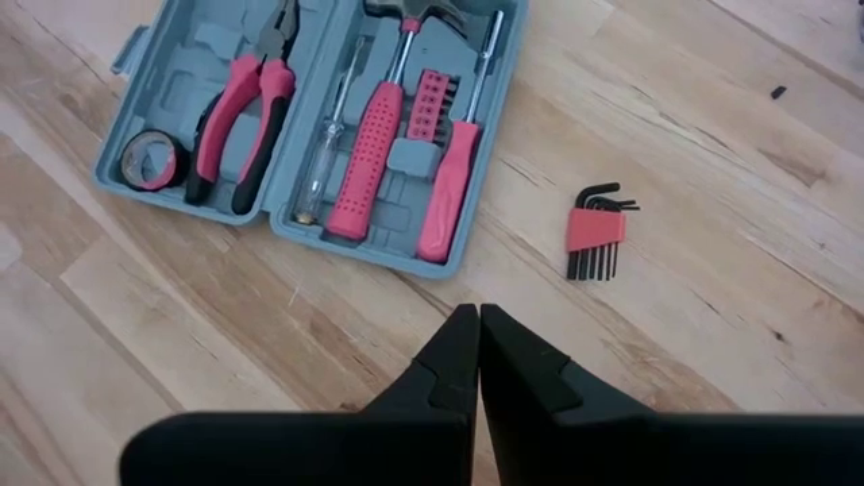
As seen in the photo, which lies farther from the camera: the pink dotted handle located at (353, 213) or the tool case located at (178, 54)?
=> tool case
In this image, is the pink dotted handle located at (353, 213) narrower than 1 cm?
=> no
